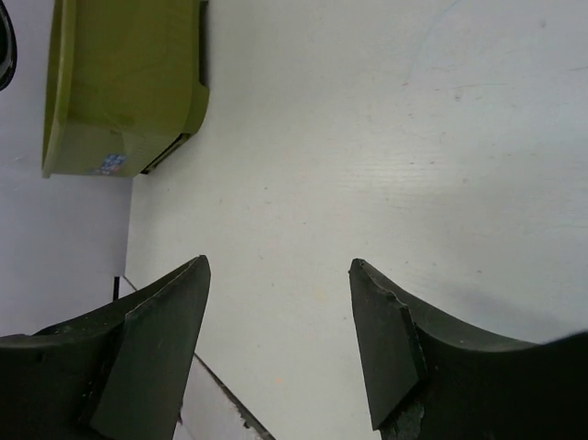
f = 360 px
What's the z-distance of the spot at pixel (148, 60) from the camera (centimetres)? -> ~43.0 cm
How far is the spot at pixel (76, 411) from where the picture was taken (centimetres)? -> ~6.2 cm
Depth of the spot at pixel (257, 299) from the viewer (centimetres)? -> ~35.7 cm
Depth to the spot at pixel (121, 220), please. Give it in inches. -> ~32.5 in
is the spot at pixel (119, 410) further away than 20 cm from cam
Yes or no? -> no
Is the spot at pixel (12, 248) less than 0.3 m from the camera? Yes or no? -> no
